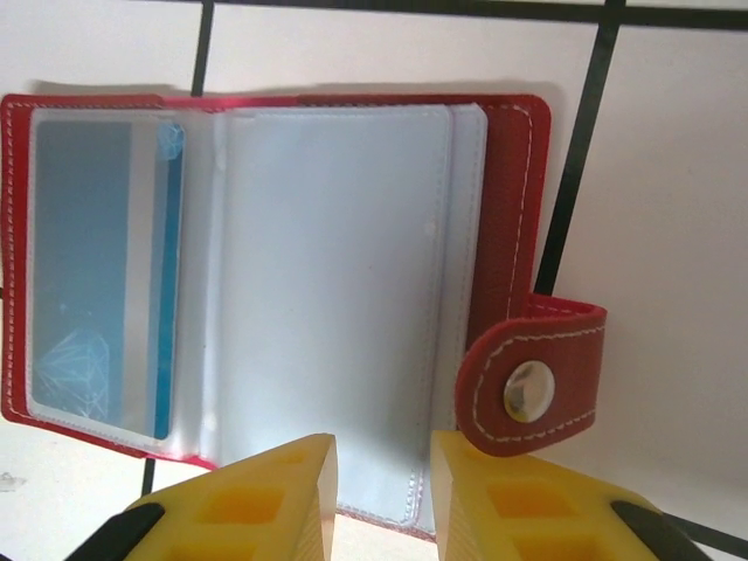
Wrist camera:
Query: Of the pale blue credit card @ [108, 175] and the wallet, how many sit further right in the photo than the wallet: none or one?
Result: none
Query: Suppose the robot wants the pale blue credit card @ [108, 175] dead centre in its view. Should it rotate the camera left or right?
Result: left
